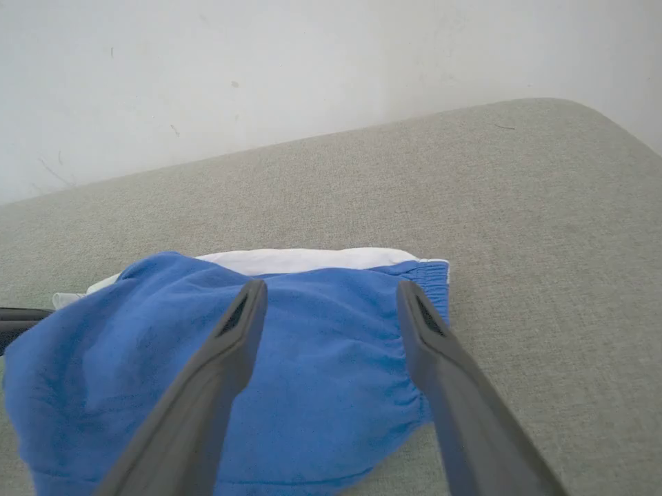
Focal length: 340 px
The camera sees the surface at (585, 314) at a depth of 19.4 cm.
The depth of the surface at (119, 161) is 59.1 cm.
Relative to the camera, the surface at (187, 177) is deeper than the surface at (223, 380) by 33.2 cm.
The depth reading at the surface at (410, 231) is 26.2 cm.
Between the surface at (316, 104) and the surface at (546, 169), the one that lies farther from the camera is the surface at (316, 104).
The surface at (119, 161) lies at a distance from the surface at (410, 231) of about 56.1 cm.
